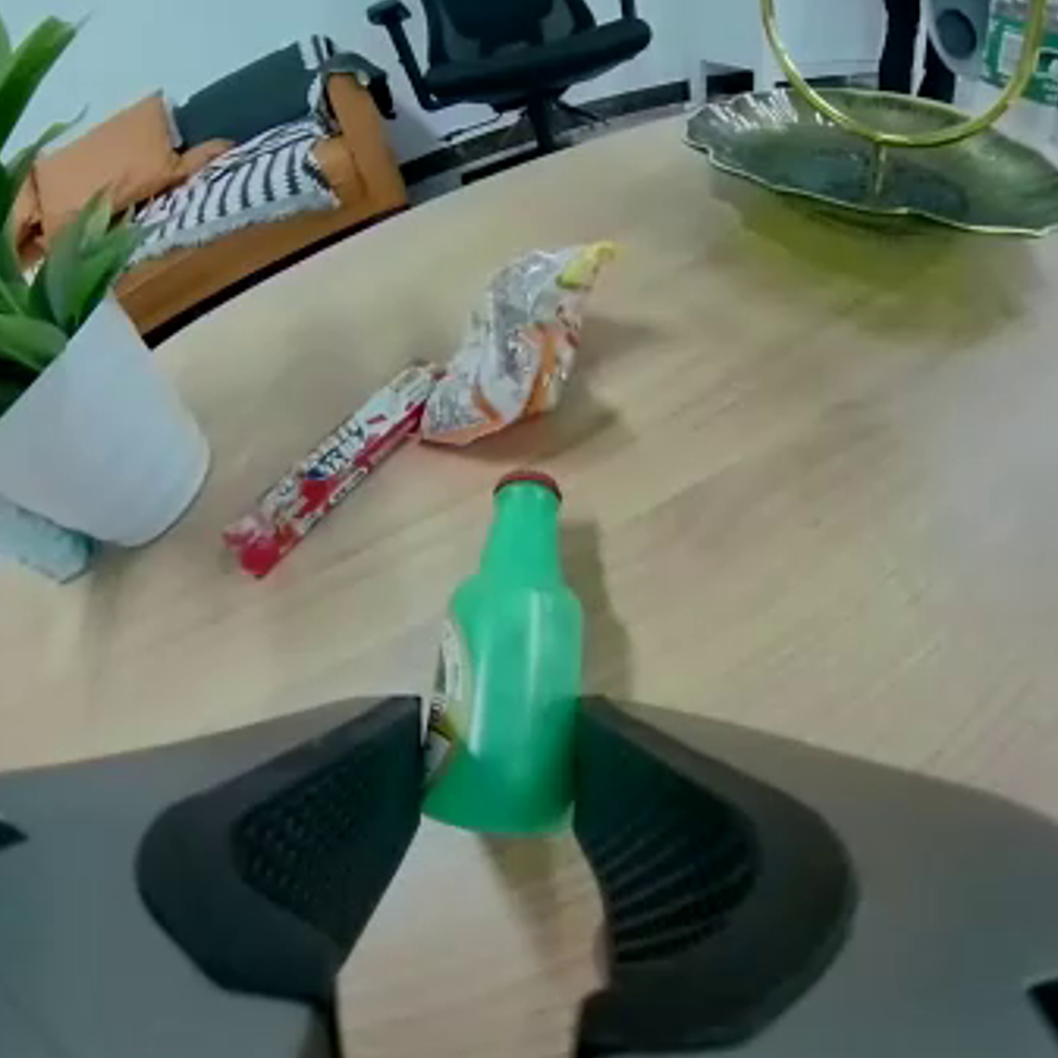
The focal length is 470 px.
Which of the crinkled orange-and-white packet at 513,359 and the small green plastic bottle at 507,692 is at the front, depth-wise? Going with the small green plastic bottle.
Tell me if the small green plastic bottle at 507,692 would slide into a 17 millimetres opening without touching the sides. No.
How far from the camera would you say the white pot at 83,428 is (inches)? It's about 6.1 inches away.
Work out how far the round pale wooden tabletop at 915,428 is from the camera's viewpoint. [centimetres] It's about 14.4 centimetres away.
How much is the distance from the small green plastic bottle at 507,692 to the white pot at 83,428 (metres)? About 0.190 metres apart.
